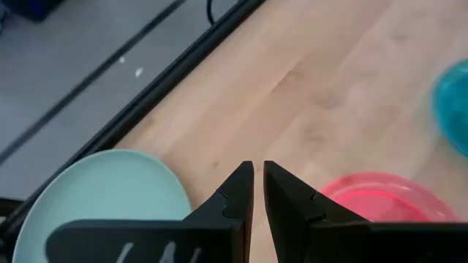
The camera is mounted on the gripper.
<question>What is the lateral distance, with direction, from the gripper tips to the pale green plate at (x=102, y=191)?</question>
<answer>Looks like 6.7in left.</answer>
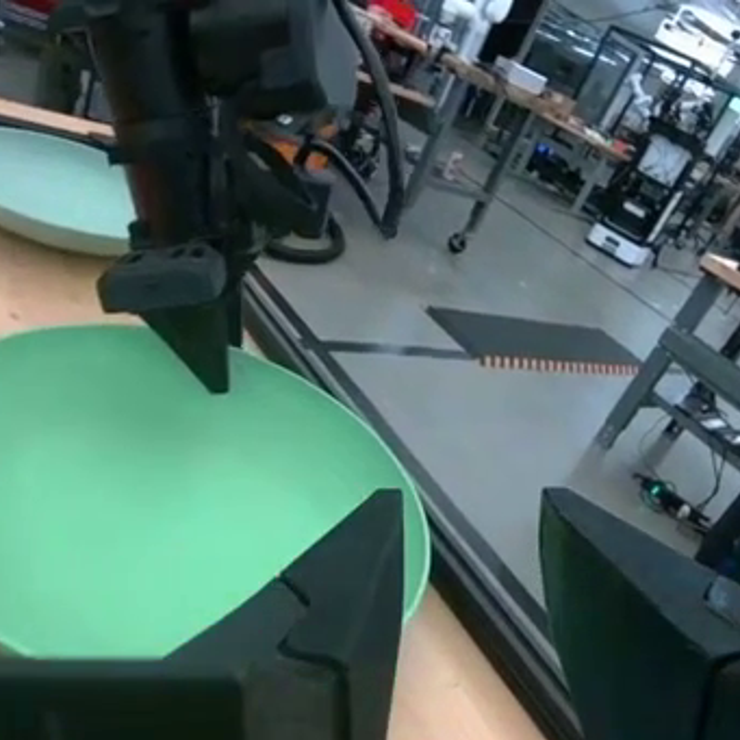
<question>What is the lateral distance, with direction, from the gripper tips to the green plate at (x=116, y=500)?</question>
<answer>Looks like 6.0in left.</answer>
